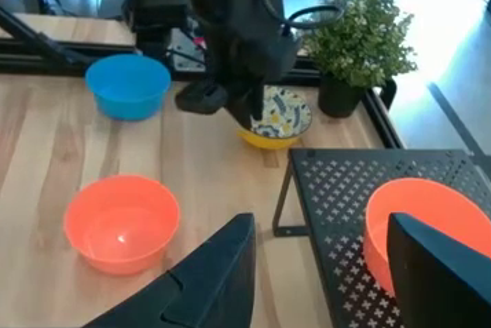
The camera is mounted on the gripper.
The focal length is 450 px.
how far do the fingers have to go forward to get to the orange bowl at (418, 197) 10.7 inches
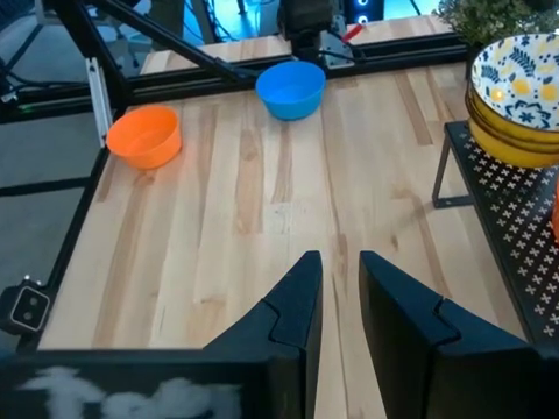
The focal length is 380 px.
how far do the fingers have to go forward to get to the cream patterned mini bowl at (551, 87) 10.9 inches
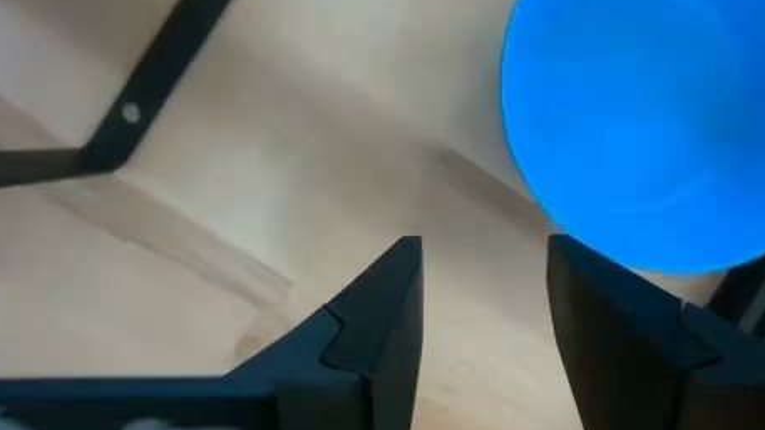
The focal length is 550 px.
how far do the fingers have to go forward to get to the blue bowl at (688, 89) 4.6 inches
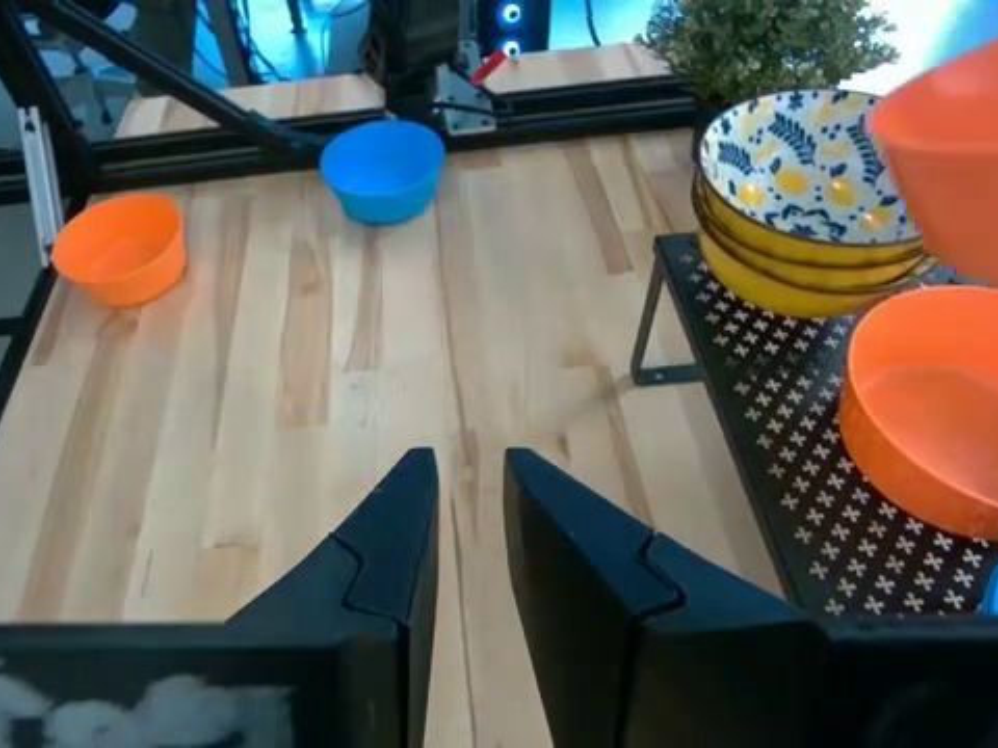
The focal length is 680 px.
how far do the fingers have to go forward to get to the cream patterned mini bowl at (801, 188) 11.1 inches
